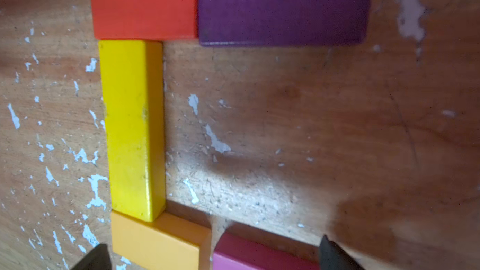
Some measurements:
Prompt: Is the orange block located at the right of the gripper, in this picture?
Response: no

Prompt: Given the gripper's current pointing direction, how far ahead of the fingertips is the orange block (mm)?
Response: 24

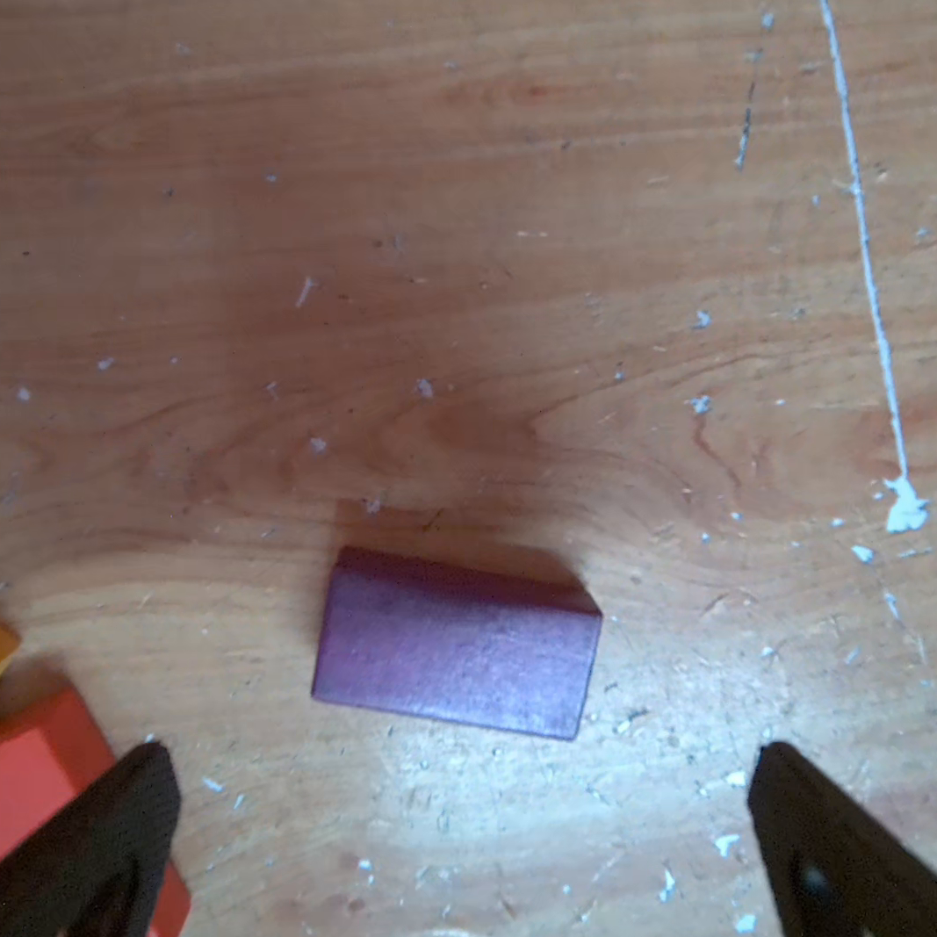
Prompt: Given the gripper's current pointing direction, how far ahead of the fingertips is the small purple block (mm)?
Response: 32

